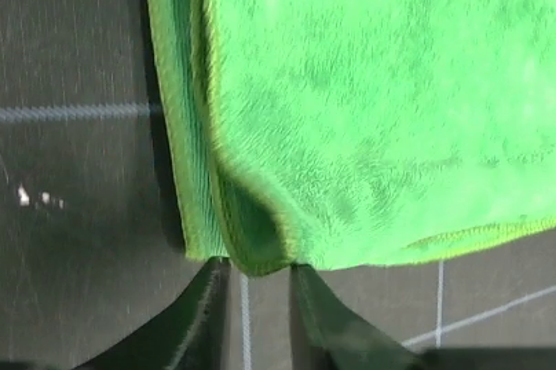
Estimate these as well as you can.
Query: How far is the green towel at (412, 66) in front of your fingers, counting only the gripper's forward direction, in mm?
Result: ~86 mm
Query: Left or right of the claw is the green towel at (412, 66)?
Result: right
